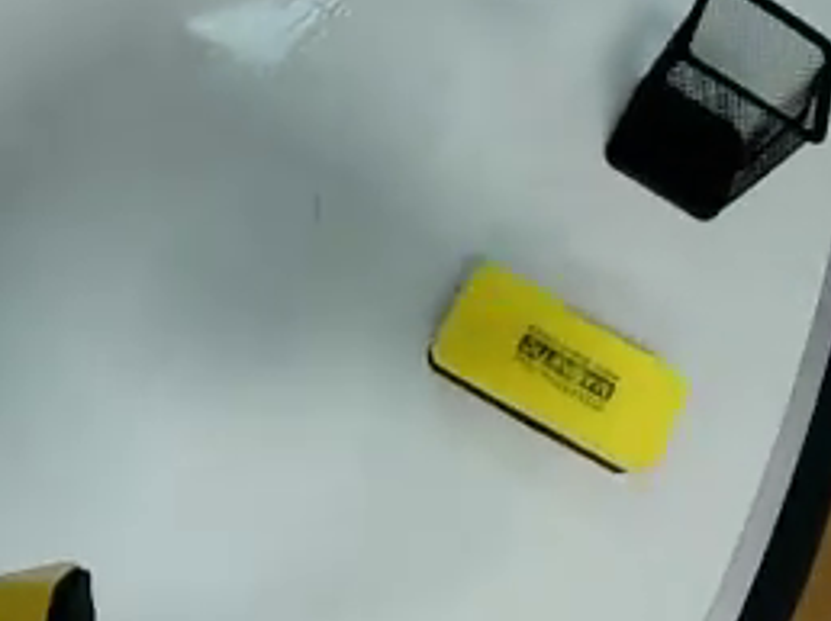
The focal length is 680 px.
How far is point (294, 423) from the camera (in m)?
0.277
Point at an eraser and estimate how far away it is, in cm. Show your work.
Location: (558, 365)
Opposite edges: (445, 305), (670, 431)
Size in pixels = sqrt((670 - 445)^2 + (431 - 305)^2) = 258 px
Physical size ≈ 11.2 cm
Distance from the camera = focal length * physical size / size in pixels = 680 * 11.2 / 258 = 29.5 cm
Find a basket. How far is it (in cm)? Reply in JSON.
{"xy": [726, 88], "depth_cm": 26.8}
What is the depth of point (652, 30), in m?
0.399
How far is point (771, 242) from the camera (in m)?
0.364
